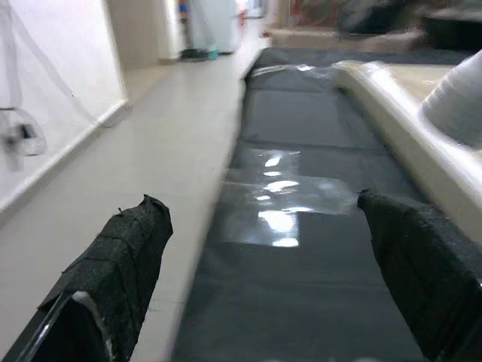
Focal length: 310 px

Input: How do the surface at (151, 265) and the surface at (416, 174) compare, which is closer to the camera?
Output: the surface at (151, 265)
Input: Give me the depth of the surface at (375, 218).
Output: 9.3cm
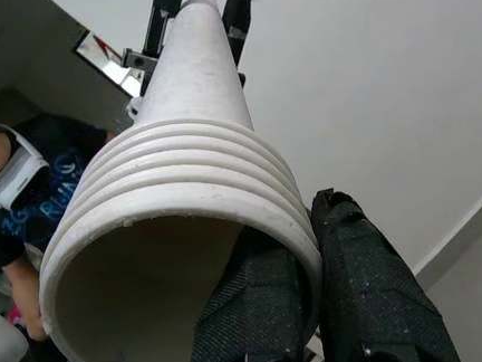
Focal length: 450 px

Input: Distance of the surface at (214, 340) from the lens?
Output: 6.1cm
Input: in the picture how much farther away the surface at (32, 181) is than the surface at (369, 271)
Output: 112.4cm
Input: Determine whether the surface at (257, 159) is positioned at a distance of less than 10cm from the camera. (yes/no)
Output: yes
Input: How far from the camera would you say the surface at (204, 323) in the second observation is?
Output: 6.4cm
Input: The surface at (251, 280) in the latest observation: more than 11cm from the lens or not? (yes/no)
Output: no
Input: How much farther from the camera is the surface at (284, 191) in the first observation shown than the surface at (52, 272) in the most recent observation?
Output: 21.5cm
